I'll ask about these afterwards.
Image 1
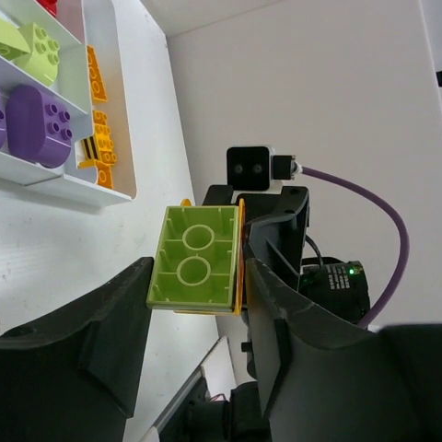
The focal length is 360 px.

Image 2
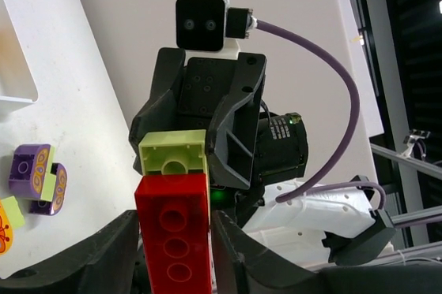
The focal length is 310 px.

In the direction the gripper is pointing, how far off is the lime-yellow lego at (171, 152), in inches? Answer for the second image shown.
~0.9 inches.

